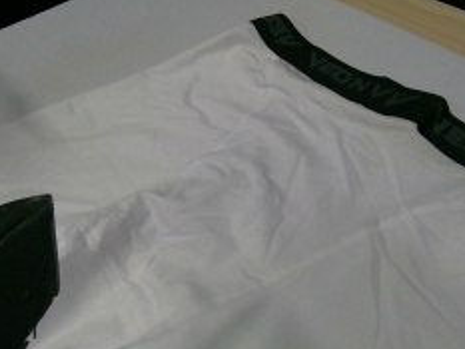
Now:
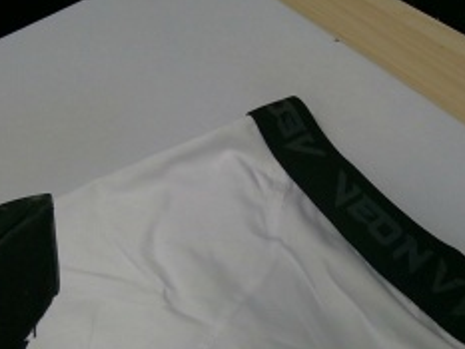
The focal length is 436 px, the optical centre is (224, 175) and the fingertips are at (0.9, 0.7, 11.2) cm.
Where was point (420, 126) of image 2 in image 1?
[365, 28]
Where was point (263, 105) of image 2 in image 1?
[259, 17]
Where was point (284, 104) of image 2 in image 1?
[273, 17]
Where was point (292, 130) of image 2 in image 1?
[279, 31]
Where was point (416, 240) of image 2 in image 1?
[362, 79]
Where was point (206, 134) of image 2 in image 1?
[222, 34]
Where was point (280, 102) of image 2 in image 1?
[271, 16]
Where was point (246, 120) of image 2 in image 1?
[248, 25]
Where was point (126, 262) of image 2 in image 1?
[174, 108]
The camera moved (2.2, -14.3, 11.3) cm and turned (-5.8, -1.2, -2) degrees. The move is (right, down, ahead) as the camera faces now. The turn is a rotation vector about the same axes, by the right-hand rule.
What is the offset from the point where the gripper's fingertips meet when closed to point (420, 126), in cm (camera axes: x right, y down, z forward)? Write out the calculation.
Match in image 1: (365, 28)
Lens distortion: small
Corrected for the turn = (365, 28) rotated by (5.8, 1.2, 2) degrees = (387, -19)
Disparity in y = -19 − 126 = -145 px
Pixels from centre = -19 − 175 = -194 px
Depth = (focal length × move down − pixels from centre × move ahead) / disparity = (436 × (-14.3) − (-194) × 11.3) / (-145) = (-6234.8 − (-2192.2)) / (-145) = -4042.6 / (-145) = 27.9 cm
Right of the camera = (x − centre x) × depth / focal length = (420 − 224) × 27.9 / 436 = 12.5 cm
Down from the camera = (y − centre y) × depth / focal length = (126 − 175) × 27.9 / 436 = -3.1 cm
Offset = (right, down, depth) − fingertips = (12.5, -3.1, 27.9) − (0.9, 0.7, 11.2) = (11.6, -3.8, 16.7) cm
Is that point where the fingertips would close? no
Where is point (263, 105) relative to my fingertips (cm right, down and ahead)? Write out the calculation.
Match in image 1: (259, 17)
Lens distortion: small
Corrected for the turn = (259, 17) rotated by (5.8, 1.2, 2) degrees = (276, -34)
Disparity in y = -34 − 105 = -139 px
Pixels from centre = -34 − 175 = -209 px
Depth = (focal length × move down − pixels from centre × move ahead) / disparity = (436 × (-14.3) − (-209) × 11.3) / (-139) = (-6234.8 − (-2361.7)) / (-139) = -3873.1 / (-139) = 27.9 cm
Right of the camera = (x − centre x) × depth / focal length = (263 − 224) × 27.9 / 436 = 2.5 cm
Down from the camera = (y − centre y) × depth / focal length = (105 − 175) × 27.9 / 436 = -4.5 cm
Offset = (right, down, depth) − fingertips = (2.5, -4.5, 27.9) − (0.9, 0.7, 11.2) = (1.6, -5.2, 16.7) cm
Is that point where the fingertips would close? no
